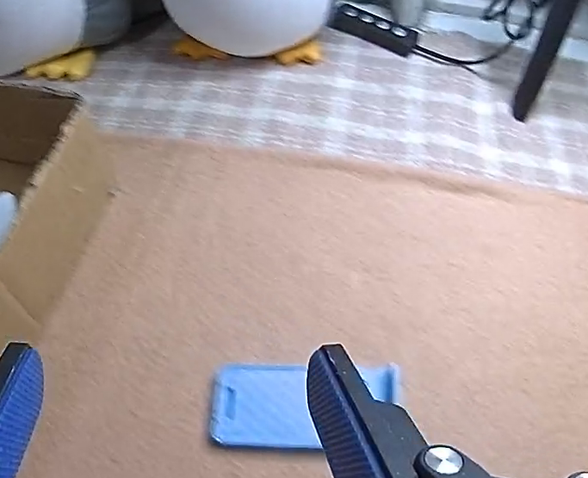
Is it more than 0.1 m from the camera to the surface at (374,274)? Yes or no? yes
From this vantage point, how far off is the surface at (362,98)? ~0.336 m
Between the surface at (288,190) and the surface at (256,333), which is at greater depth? the surface at (288,190)
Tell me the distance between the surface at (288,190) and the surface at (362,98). ~0.093 m
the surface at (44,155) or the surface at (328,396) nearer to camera the surface at (328,396)
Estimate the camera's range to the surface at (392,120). ~0.324 m
